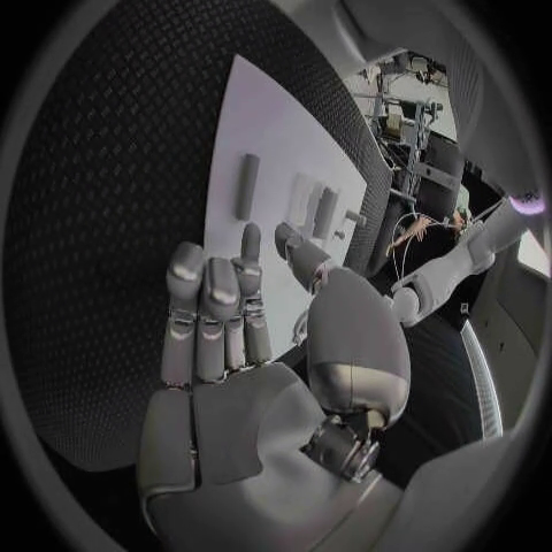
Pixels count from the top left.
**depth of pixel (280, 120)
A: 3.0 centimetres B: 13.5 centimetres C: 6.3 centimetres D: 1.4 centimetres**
B

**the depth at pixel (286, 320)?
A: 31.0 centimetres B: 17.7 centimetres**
A

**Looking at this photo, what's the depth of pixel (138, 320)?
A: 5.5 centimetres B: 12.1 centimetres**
B

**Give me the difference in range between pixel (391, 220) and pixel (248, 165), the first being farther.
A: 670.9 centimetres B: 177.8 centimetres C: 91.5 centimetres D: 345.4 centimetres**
C

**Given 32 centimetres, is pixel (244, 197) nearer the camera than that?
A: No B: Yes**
B

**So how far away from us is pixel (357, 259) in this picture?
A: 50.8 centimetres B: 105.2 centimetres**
A

